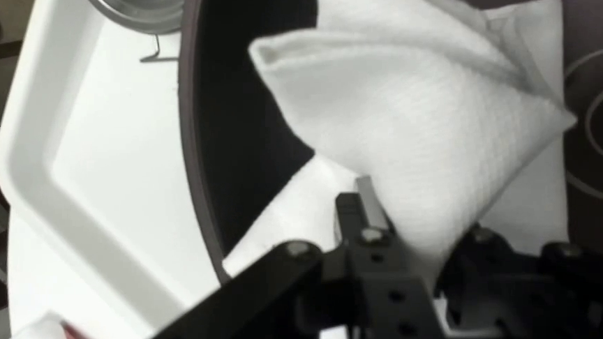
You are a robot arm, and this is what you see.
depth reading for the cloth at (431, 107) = 13.4 centimeters
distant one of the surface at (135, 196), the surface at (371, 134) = the surface at (135, 196)
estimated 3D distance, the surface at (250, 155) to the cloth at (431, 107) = 10.8 centimeters
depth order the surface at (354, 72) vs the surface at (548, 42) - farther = the surface at (548, 42)
